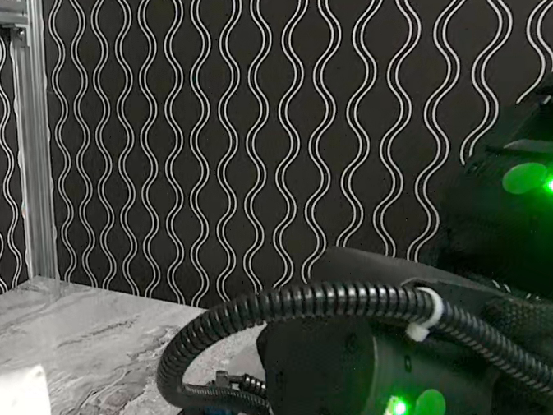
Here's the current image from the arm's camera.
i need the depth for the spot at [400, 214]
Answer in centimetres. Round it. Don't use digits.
seventy-three centimetres

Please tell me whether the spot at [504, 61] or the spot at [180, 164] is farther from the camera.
the spot at [180, 164]

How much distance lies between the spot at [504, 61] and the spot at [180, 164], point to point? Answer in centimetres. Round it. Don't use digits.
thirty-nine centimetres

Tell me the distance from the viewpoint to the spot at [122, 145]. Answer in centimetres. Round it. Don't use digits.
eighty-two centimetres

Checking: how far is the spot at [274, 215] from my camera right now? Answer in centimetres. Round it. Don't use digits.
seventy-seven centimetres

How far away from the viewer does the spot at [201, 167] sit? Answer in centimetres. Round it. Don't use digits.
seventy-nine centimetres

